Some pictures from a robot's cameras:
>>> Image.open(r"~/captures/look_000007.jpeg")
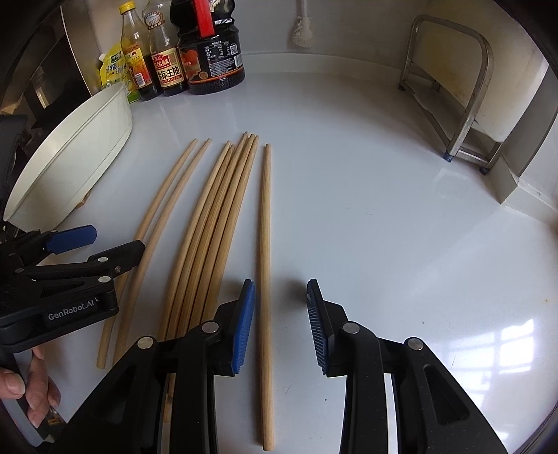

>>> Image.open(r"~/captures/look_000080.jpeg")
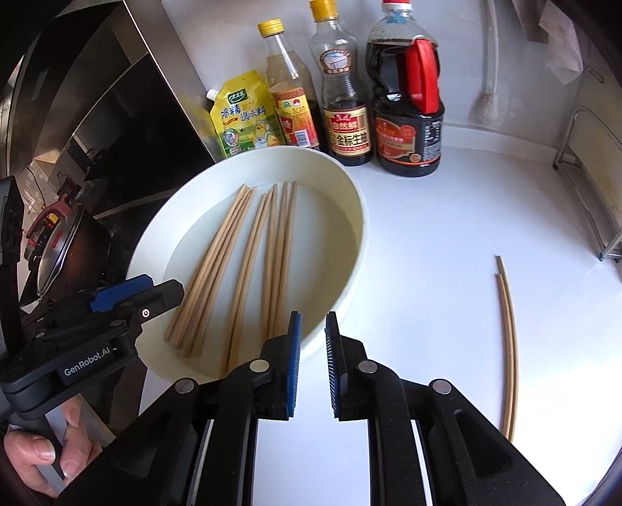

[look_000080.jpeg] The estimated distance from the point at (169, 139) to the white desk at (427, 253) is 0.448m.
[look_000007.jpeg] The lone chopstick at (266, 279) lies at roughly 0.130m from the camera.
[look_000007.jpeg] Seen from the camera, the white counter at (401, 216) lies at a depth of 0.150m.
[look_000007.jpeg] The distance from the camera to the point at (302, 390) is 0.099m.
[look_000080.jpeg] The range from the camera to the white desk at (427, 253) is 0.244m.
